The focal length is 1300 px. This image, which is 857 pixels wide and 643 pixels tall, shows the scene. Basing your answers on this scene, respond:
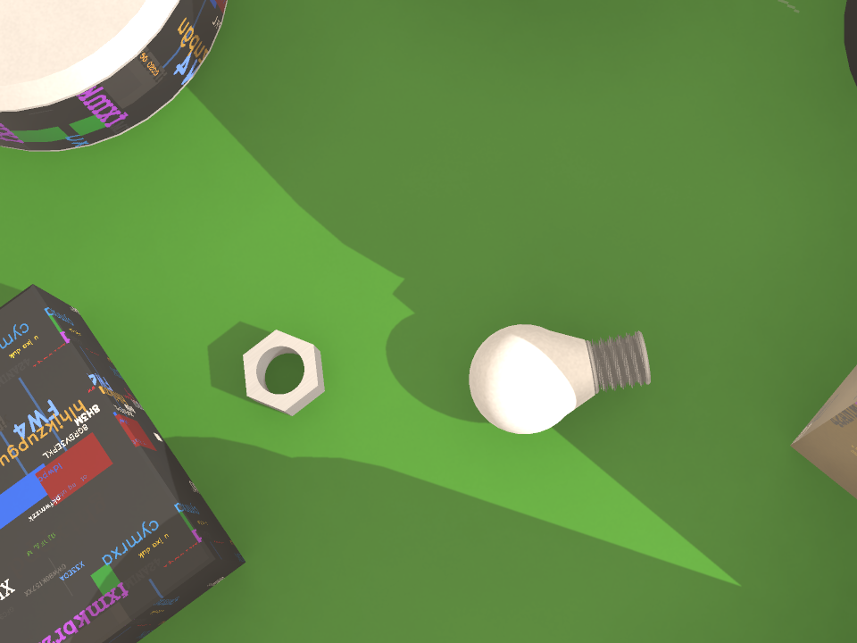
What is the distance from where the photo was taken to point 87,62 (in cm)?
27.9

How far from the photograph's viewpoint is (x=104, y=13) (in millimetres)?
280

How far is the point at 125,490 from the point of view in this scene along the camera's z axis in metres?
0.267

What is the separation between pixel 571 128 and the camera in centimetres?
30.1

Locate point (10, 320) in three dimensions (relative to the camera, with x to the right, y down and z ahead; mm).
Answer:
(-89, 0, 277)

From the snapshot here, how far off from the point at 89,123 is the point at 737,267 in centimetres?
15.0

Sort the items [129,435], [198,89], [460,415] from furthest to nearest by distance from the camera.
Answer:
1. [198,89]
2. [460,415]
3. [129,435]

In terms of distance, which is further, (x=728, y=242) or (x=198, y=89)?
(x=198, y=89)

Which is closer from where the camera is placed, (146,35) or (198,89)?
(146,35)

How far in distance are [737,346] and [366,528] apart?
9.1 centimetres

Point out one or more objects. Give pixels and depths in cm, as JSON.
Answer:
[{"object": "bulb", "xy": [548, 374], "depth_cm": 26.8}]

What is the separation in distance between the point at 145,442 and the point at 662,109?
138 mm

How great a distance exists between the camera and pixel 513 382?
0.267 meters

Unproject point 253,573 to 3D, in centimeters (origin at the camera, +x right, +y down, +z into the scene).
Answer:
(-3.9, 5.6, 28.8)

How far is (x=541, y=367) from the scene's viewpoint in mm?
267

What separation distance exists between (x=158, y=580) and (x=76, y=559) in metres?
0.018

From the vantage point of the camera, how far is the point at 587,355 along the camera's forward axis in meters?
0.272

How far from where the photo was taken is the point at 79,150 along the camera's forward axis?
0.313 metres
